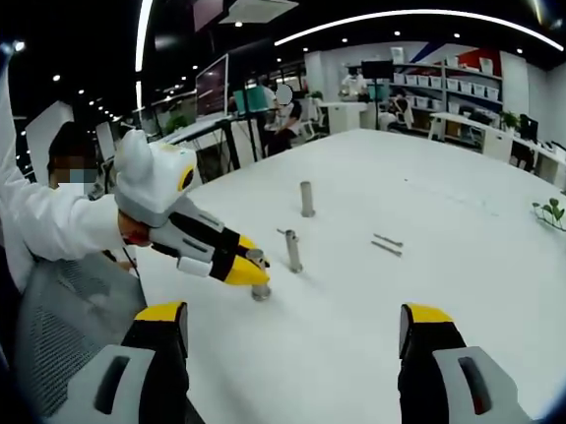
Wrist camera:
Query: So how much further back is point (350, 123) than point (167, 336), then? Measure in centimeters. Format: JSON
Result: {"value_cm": 308.3}
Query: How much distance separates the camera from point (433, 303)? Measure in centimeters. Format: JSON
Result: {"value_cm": 18.4}
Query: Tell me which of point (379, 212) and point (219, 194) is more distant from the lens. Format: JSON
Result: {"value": "point (219, 194)"}
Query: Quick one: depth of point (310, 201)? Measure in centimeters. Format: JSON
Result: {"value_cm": 37.1}
